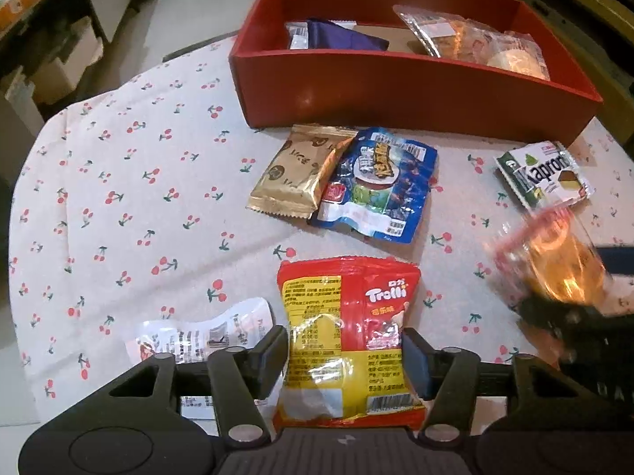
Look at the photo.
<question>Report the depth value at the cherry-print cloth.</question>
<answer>0.196 meters</answer>
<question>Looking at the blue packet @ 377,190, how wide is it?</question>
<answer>0.060 meters</answer>
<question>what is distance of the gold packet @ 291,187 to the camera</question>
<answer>0.197 meters</answer>
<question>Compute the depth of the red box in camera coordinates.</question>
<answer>0.198 meters</answer>
